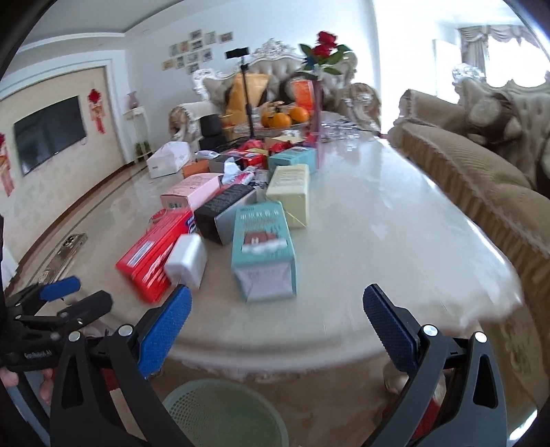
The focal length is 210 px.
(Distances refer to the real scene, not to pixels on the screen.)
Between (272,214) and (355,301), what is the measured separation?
0.10 meters

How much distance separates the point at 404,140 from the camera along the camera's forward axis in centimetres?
101.8

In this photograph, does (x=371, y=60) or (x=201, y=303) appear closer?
(x=201, y=303)

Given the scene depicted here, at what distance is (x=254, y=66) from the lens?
5.462 feet

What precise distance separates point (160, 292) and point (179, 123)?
5.529 ft

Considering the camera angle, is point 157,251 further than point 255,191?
No

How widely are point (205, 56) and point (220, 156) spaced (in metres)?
2.92

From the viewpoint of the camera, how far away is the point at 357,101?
117.9 centimetres

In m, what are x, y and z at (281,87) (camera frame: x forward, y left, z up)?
(1.589, -0.026, 1.243)

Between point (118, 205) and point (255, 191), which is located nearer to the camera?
point (255, 191)

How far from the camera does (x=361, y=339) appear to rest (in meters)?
0.13

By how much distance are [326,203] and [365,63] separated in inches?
111.61

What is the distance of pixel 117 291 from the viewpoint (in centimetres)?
18.4

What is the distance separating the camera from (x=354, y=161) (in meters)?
0.42

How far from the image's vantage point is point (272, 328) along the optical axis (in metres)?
0.15

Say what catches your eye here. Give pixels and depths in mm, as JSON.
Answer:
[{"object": "charger", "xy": [187, 256], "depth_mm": 170}, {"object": "black box", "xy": [223, 206], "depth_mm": 226}, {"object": "yellow box", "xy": [289, 193], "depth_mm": 224}, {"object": "red box", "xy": [155, 253], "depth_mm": 166}, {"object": "teal box", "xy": [263, 249], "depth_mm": 151}]

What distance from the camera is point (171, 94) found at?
2426mm

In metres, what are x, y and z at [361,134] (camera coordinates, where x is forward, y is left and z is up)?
(0.656, -0.297, 0.327)
